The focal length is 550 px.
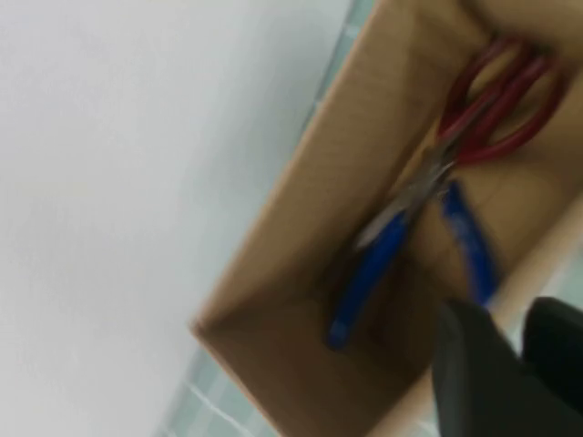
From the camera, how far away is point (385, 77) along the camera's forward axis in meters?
0.265

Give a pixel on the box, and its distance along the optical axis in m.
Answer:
[273, 246], 0.285 m

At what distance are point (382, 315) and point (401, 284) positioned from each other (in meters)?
0.024

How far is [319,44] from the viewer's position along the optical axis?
35.5 centimetres

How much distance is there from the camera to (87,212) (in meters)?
0.289

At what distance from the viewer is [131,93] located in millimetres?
268

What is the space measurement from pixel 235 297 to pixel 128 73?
122mm

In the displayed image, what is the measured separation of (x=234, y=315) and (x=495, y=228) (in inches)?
6.04

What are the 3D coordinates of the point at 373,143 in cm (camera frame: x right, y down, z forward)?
(4.6, -4.7, 29.7)

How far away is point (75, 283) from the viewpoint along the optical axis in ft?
1.014

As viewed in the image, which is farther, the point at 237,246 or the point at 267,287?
the point at 237,246

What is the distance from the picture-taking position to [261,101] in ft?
1.114

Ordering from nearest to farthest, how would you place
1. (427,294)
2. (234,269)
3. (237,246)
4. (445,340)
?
(445,340), (234,269), (427,294), (237,246)

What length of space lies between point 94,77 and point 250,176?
14.2 cm

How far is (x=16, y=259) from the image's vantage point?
276mm

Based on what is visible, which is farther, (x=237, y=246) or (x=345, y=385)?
(x=237, y=246)

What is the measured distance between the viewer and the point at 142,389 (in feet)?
1.410

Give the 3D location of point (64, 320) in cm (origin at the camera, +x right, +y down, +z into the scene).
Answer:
(-12.8, 5.1, 31.8)
